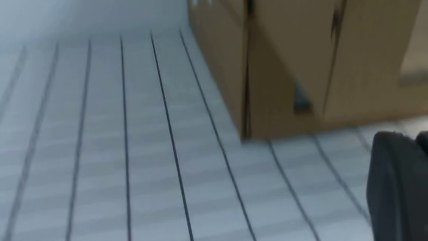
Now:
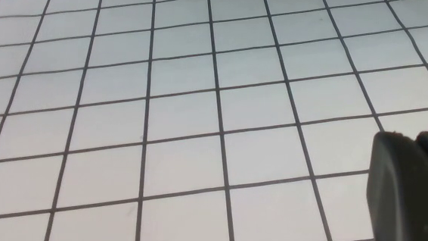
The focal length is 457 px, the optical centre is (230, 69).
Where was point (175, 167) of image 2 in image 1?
out of view
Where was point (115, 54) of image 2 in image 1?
out of view
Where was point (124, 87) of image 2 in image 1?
out of view
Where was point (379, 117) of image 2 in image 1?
out of view
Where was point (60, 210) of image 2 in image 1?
out of view
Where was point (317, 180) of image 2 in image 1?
out of view
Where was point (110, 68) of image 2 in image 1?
out of view
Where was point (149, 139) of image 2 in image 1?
out of view
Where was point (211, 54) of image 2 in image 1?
out of view
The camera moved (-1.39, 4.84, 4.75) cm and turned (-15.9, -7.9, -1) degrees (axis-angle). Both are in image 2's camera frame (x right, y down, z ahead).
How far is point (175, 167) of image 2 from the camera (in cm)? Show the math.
In image 1: out of view, so can't triangulate
Depth ≈ 26.8 cm
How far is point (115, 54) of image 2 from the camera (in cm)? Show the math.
In image 1: out of view, so can't triangulate
Depth ≈ 34.8 cm
